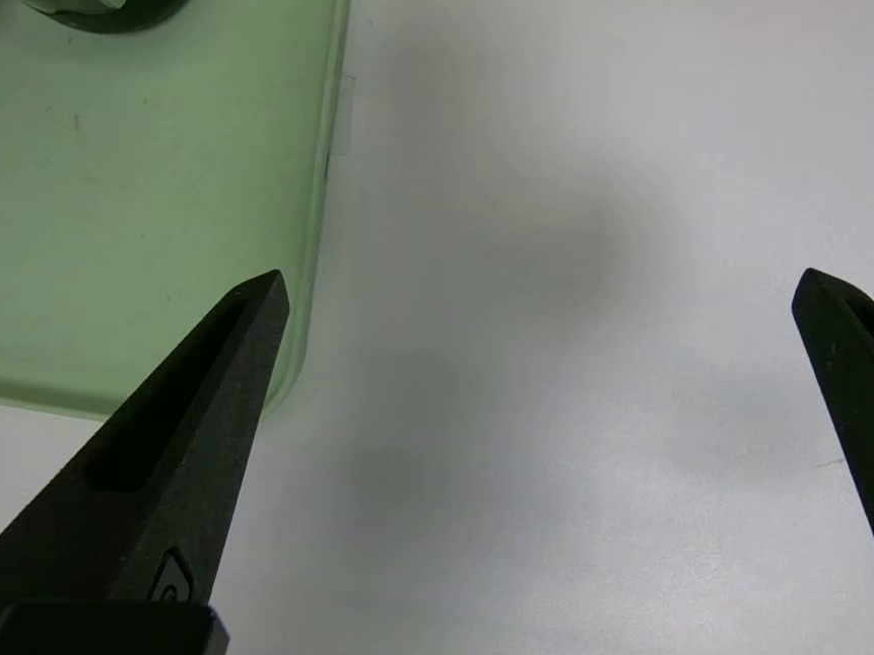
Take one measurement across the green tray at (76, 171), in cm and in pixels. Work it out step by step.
Actual size ≈ 15.1 cm
Opposite edges: (90, 34), (90, 414)
Size in the image = 414 - 34 = 380 px
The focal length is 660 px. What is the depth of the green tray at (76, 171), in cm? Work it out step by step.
Depth = focal length * actual size / size in the image = 660 * 15.1 / 380 = 26.2 cm
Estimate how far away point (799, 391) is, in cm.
23.3
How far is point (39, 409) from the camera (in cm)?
26.1
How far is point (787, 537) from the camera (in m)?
0.233
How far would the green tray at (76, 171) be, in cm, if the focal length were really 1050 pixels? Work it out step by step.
Depth = focal length * actual size / size in the image = 1050 * 15.1 / 380 = 41.7 cm
